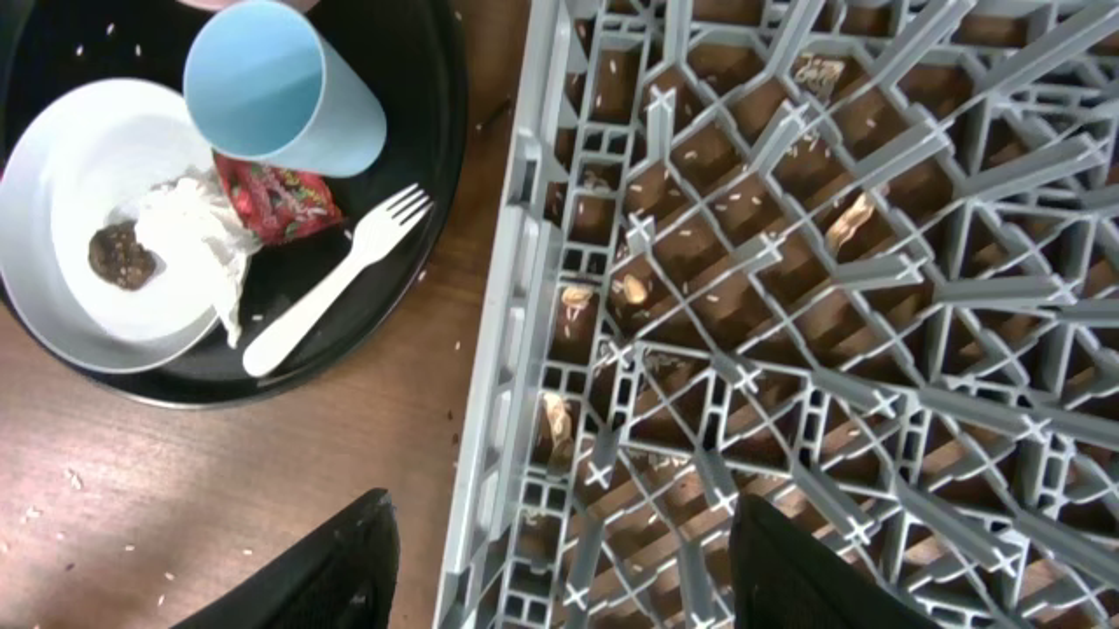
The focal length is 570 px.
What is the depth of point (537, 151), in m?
0.249
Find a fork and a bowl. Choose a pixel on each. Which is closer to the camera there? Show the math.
Fork: at (394, 217), depth ≈ 34.2 cm
Bowl: at (111, 142), depth ≈ 38.0 cm
Depths: 34.2 < 38.0
Closer to the camera: fork
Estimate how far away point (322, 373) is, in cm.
34.5
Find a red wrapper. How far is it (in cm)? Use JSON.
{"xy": [282, 198], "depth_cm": 34.2}
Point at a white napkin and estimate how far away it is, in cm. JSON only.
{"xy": [187, 221], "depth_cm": 34.5}
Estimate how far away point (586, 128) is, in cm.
31.6
